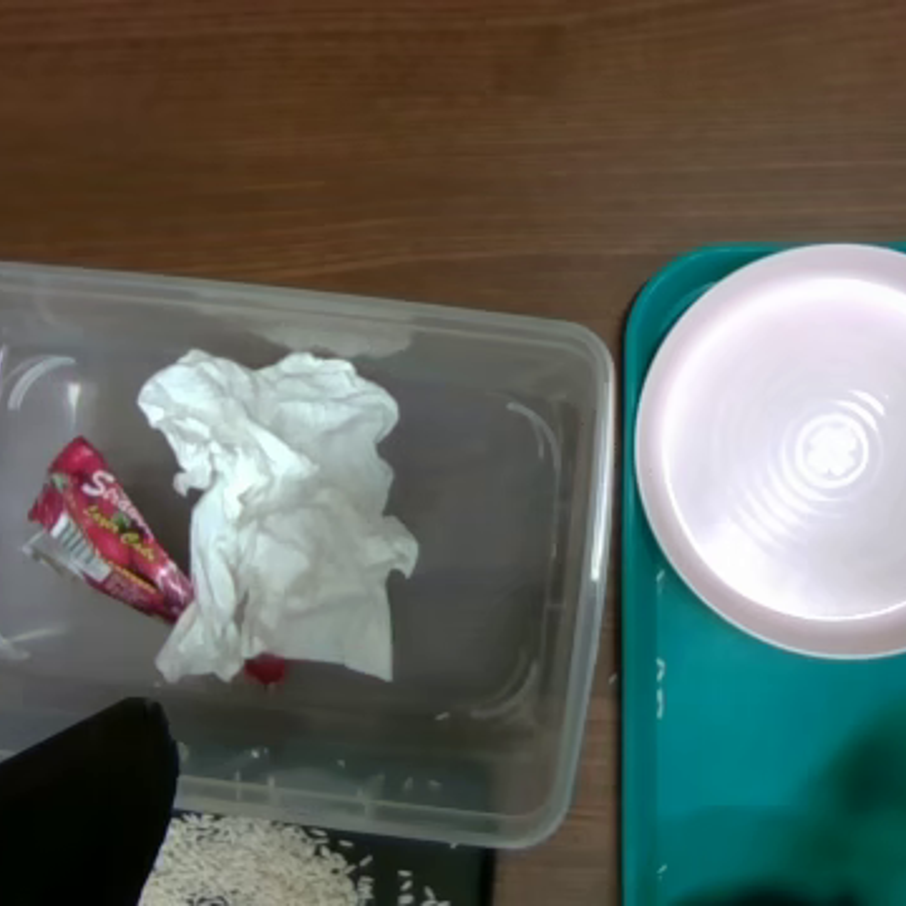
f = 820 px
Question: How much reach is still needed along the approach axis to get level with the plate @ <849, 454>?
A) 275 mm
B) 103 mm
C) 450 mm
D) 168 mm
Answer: A)

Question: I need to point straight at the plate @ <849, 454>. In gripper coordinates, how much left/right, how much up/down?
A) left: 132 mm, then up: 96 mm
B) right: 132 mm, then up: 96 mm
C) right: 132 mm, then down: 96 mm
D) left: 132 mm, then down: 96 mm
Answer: C)

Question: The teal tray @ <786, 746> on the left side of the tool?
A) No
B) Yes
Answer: A)

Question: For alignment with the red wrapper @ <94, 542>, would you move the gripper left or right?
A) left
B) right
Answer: A)

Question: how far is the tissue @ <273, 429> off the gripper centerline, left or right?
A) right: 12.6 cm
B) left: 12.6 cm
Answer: B)

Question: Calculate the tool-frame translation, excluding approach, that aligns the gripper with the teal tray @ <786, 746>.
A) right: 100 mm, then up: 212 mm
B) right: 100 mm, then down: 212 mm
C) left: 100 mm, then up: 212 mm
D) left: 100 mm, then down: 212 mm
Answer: B)

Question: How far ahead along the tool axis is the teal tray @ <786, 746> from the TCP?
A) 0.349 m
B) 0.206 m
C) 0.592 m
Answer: B)

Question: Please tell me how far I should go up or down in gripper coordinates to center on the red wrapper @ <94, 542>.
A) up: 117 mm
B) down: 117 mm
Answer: B)

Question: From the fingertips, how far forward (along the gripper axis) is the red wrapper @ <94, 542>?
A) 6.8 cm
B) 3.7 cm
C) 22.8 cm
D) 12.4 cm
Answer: C)

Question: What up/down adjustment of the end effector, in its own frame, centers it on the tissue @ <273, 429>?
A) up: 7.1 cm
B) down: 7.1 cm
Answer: B)

